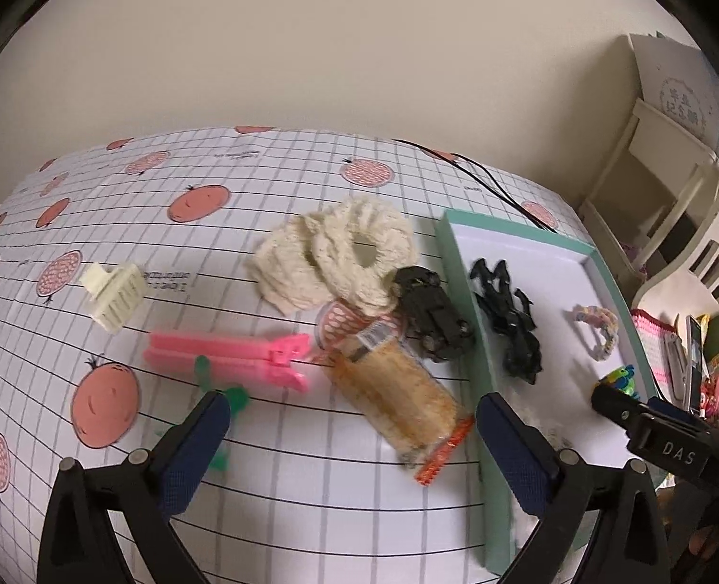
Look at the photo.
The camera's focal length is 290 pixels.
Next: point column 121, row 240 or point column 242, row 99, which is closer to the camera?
Point column 121, row 240.
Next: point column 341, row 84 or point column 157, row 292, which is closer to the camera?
Point column 157, row 292.
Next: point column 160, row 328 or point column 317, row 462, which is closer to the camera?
Point column 317, row 462.
